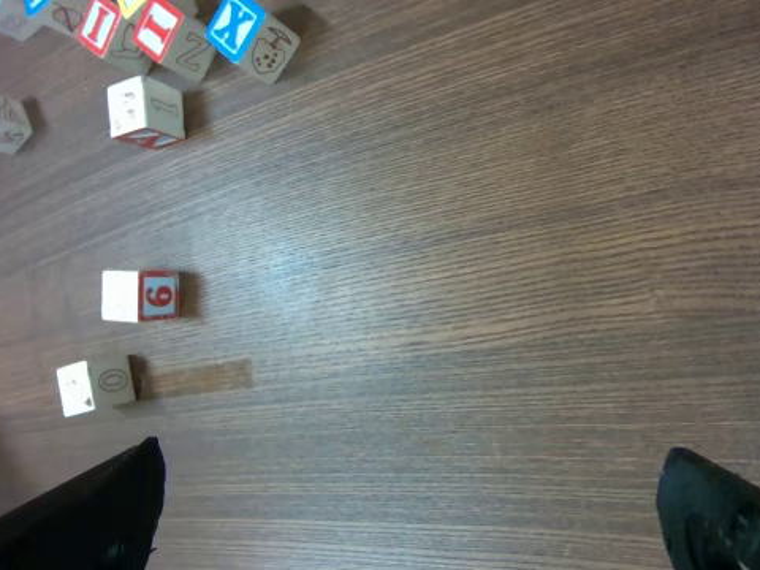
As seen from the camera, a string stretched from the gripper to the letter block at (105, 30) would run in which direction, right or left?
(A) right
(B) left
B

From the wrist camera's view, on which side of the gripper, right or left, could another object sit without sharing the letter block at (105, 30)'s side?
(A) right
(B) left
A

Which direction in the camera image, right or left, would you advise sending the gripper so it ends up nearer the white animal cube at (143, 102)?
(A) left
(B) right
A

